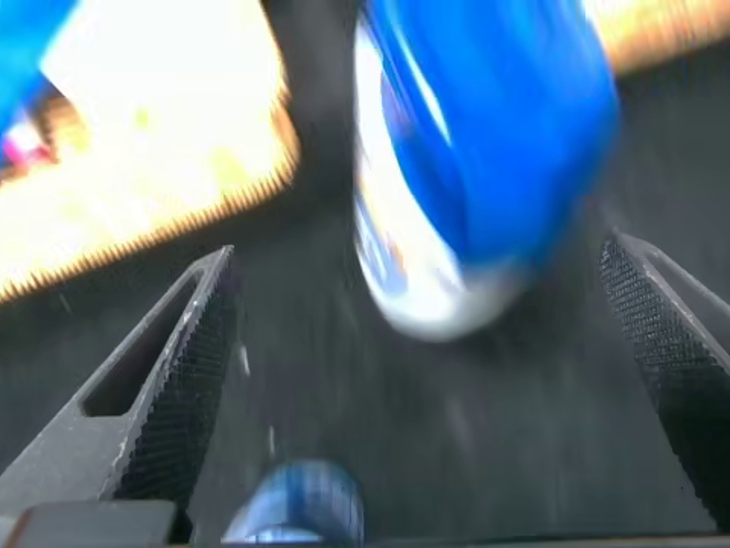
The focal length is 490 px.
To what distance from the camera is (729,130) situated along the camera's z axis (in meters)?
0.256

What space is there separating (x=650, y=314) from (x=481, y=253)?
0.127 ft

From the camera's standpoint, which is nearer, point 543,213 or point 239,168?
point 543,213

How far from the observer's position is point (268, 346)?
221 mm

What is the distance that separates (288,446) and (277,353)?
4.0 centimetres

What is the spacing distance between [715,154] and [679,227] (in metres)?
0.049

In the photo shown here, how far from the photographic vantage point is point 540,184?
8.4 centimetres

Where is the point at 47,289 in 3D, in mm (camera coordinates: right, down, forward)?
(-141, 7, 222)

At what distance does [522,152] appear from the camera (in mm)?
79

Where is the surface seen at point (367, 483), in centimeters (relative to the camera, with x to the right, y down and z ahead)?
(0.1, 9.0, 21.2)

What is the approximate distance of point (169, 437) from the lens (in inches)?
3.15

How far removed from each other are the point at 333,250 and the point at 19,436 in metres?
0.152

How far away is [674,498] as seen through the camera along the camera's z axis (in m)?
0.216

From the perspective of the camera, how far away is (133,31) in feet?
0.665

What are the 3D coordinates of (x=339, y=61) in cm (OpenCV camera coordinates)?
(-1.3, -10.9, 25.2)

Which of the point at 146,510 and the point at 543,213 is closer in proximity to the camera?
the point at 146,510

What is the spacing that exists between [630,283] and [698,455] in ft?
0.123

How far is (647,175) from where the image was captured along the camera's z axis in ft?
0.819

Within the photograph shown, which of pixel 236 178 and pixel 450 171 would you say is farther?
pixel 236 178

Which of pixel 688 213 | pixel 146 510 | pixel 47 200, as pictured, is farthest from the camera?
pixel 688 213

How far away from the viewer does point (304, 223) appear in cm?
23.4

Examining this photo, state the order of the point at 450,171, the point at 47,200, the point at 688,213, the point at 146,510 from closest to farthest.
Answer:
the point at 146,510 → the point at 450,171 → the point at 47,200 → the point at 688,213

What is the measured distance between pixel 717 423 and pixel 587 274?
165mm
